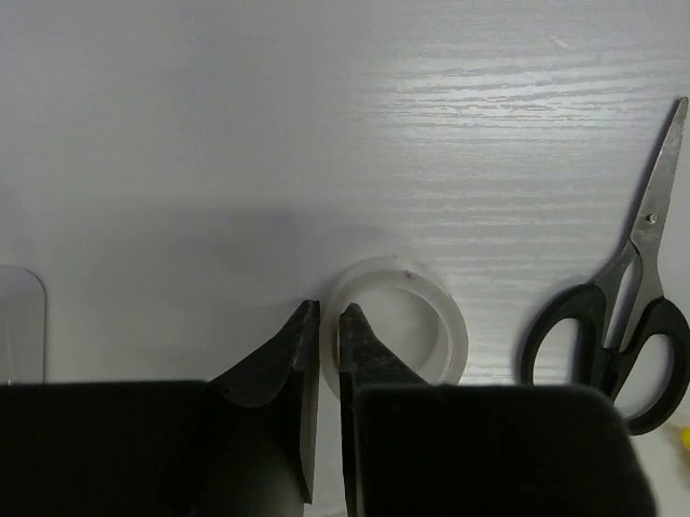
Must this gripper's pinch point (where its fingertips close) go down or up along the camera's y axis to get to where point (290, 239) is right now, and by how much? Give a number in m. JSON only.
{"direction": "up", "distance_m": 0.025}

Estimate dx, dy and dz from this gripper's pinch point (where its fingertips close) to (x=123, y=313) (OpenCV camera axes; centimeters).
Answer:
(-7.5, 0.2, 0.2)

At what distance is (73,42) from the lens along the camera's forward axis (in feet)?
0.44

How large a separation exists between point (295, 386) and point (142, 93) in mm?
114

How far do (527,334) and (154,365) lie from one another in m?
0.14

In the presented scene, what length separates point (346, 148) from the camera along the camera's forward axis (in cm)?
13.9

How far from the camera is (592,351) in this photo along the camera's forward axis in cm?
14.6

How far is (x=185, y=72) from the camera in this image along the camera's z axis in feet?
0.45

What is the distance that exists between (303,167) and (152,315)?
2.98 inches

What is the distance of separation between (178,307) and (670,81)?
7.07 inches

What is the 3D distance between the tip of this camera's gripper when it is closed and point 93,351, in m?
0.09

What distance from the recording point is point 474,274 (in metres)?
0.14

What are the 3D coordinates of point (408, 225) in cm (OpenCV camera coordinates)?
(2.0, -1.3, 14.3)

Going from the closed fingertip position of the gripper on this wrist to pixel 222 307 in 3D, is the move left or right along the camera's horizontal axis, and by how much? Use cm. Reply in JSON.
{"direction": "left", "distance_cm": 3.9}

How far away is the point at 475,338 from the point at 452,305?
1.6cm

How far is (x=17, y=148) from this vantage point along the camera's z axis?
0.14 m

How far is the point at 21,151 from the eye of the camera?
14.1 centimetres

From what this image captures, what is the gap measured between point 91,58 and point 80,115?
0.02m

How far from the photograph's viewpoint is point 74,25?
134mm

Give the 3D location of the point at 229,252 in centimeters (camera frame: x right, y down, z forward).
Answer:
(-4.1, -0.4, 14.6)

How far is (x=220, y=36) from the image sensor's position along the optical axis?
0.13 meters

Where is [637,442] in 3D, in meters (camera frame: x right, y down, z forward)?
(0.108, 0.066, 0.155)
